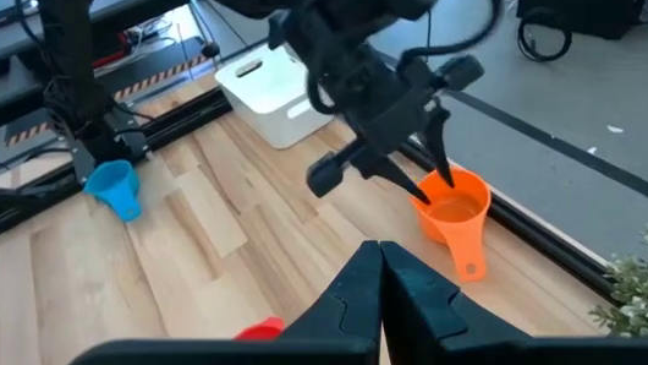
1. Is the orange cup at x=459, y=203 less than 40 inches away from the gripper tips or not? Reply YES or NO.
YES.
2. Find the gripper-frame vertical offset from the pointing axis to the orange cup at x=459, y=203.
Down by 5.0 inches.
